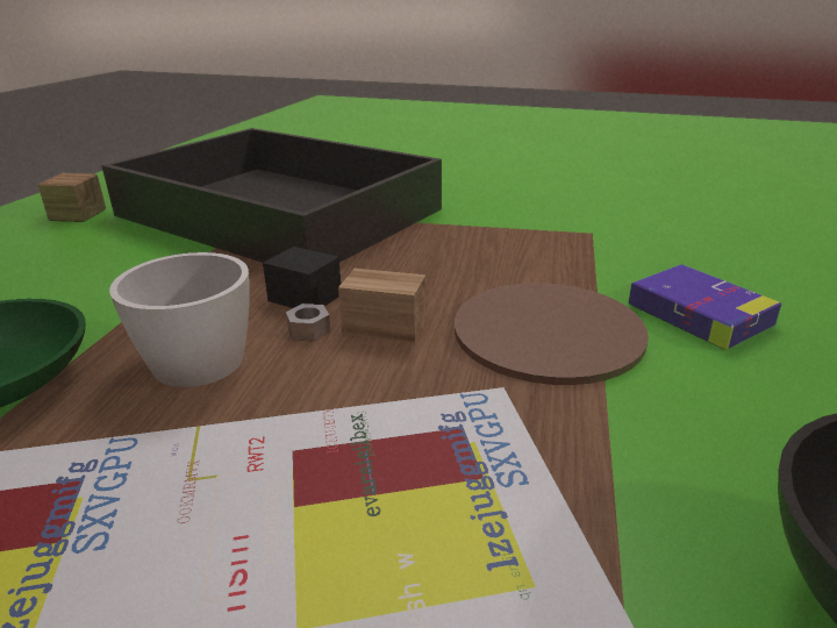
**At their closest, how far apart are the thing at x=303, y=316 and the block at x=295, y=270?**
8 mm

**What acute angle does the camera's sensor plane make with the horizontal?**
61 deg

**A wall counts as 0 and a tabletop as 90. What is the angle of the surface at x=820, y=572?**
13 deg

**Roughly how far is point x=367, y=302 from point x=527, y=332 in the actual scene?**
78 mm

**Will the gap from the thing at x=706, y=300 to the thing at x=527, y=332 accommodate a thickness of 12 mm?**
No

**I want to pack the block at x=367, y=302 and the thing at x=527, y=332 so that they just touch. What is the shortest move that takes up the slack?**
15 mm

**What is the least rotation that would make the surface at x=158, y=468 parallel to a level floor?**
0 deg

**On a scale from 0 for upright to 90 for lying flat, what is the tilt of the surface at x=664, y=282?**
90 deg

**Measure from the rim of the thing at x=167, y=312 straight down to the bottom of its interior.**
39 mm

